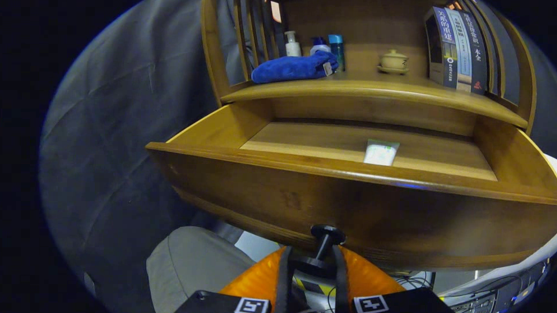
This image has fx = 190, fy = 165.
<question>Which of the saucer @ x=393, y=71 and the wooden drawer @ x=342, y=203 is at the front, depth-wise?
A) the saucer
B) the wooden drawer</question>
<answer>B</answer>
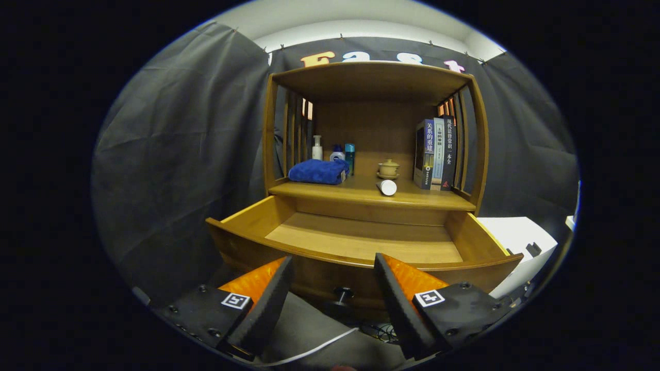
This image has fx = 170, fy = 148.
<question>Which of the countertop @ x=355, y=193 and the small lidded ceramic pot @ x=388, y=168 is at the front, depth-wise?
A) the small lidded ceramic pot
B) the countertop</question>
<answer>B</answer>
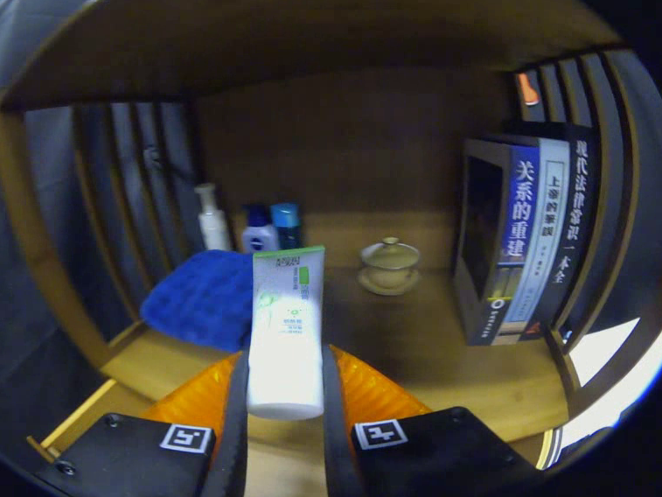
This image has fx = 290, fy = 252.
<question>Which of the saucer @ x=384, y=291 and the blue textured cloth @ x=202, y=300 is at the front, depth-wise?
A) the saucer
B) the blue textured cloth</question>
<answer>B</answer>
